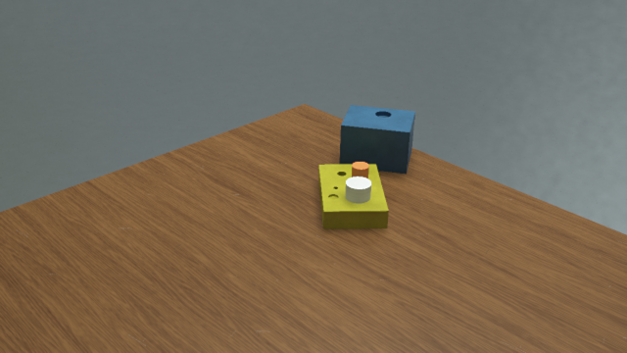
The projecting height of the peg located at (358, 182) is 2.0 centimeters.
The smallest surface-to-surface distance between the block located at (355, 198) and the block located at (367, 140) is 3.0 centimeters.
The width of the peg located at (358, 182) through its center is 3.3 centimeters.
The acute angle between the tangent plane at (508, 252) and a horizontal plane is 0°.
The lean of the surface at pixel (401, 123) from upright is 90°.
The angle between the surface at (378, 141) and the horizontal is 90°.
